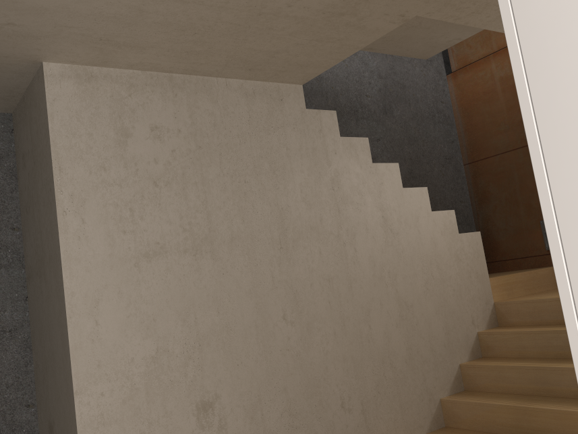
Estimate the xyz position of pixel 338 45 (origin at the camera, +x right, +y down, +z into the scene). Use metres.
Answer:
(0.27, -0.94, 3.27)

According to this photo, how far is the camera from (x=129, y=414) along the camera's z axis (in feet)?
9.38

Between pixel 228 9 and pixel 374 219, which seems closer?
pixel 228 9

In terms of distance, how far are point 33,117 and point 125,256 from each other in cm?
91

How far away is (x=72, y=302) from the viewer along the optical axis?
280 centimetres

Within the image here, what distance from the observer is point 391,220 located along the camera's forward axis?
4078mm

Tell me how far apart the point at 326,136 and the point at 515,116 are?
2391 mm

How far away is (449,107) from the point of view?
594 cm

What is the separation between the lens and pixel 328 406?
3519 mm

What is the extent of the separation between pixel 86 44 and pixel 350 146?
1.84 meters

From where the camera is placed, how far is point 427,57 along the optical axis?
4.57 metres

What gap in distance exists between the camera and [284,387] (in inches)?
133

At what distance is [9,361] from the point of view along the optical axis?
10.9 feet

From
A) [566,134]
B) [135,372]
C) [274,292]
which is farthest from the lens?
[274,292]

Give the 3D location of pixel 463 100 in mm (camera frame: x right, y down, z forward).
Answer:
(1705, -1138, 5859)

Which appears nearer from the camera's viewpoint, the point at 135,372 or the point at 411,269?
the point at 135,372

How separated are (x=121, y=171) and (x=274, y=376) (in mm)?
1393

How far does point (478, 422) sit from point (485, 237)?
2.33 metres

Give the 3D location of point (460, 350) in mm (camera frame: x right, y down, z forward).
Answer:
(1205, 935, 4234)

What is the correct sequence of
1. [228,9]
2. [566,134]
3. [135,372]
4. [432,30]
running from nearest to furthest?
[566,134], [228,9], [135,372], [432,30]

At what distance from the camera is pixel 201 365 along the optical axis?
10.2 feet

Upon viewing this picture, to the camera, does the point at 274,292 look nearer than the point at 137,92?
No

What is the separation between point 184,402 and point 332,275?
119 centimetres
